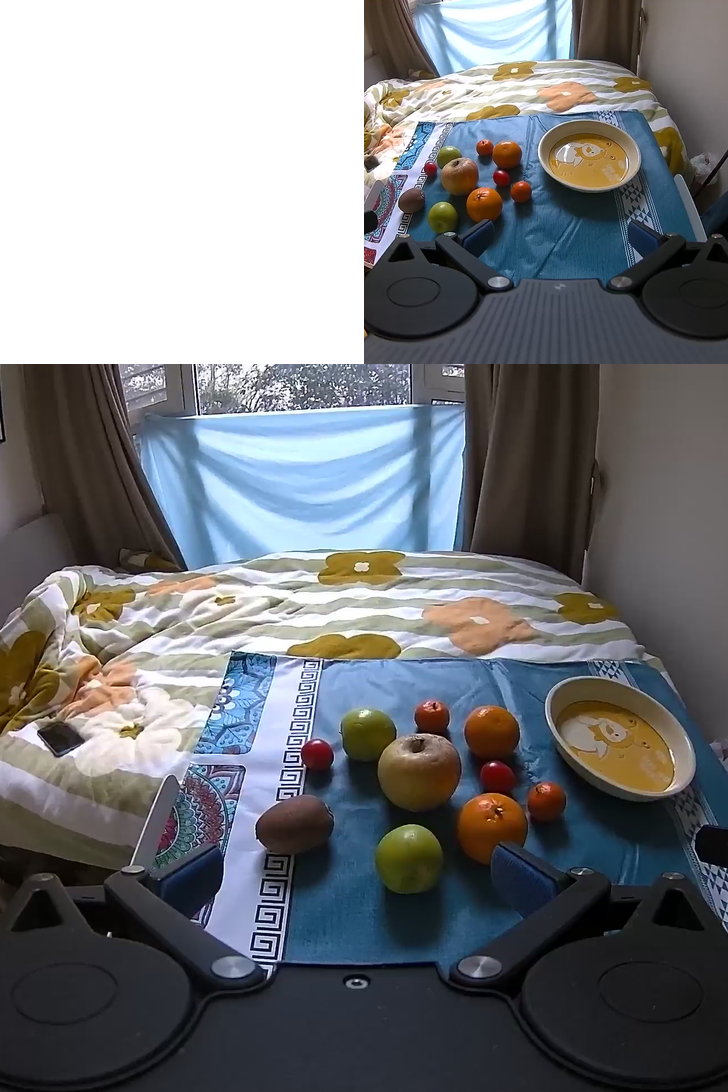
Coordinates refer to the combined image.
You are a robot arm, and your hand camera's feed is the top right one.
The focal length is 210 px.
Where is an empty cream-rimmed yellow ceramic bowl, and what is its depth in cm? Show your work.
Position in the image: (635, 157)
Edge pixels: (538, 156), (640, 156)
Size in the image = 640 − 538 = 102 px
Real size ≈ 19.7 cm
Depth = focal length × real size / size in the image = 210 × 19.7 / 102 = 40.6 cm
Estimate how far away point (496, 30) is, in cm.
132.9
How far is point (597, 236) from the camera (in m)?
0.311
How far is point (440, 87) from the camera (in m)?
1.081
